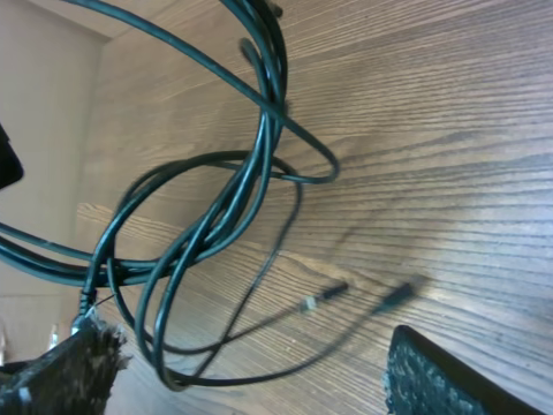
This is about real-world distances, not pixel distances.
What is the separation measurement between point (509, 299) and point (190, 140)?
17.24 inches

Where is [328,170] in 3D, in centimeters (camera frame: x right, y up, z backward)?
(5.1, 3.7, -36.8)

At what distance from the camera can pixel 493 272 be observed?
0.262m

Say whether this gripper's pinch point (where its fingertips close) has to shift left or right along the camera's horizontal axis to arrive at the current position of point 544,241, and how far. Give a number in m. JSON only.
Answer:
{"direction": "right", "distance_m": 0.175}

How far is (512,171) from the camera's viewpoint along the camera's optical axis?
26.1 cm

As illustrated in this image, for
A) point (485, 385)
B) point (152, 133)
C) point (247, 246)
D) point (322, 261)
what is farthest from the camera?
point (152, 133)

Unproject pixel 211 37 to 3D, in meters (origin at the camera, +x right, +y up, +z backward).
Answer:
(-0.096, 0.251, -0.544)

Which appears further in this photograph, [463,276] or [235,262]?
[235,262]

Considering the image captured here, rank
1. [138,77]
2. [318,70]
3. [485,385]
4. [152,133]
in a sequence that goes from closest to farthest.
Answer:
[485,385]
[318,70]
[152,133]
[138,77]

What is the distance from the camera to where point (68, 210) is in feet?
2.823

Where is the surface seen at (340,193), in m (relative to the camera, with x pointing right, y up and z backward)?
(0.060, 0.014, -0.355)

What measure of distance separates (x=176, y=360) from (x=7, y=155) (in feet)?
1.273

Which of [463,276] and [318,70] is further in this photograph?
[318,70]

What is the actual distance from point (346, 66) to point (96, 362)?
1.161ft

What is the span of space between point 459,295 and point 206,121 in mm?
387

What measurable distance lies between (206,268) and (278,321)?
138mm

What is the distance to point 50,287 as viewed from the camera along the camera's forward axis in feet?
2.768

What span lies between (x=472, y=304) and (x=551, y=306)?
0.146 feet

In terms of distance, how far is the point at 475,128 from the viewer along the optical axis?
28.1 centimetres

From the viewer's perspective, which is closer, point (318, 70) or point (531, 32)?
point (531, 32)

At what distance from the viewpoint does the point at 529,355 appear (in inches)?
9.56

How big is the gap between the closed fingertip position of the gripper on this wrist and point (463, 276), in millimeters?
227

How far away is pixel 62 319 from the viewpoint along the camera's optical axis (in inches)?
33.14

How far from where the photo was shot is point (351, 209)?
344mm

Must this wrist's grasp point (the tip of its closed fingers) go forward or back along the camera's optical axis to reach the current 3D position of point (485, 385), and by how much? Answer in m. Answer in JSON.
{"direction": "back", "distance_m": 0.030}

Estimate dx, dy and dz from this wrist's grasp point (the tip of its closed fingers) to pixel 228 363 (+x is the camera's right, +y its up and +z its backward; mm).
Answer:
(-51, -148, -339)

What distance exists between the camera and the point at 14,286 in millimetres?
792
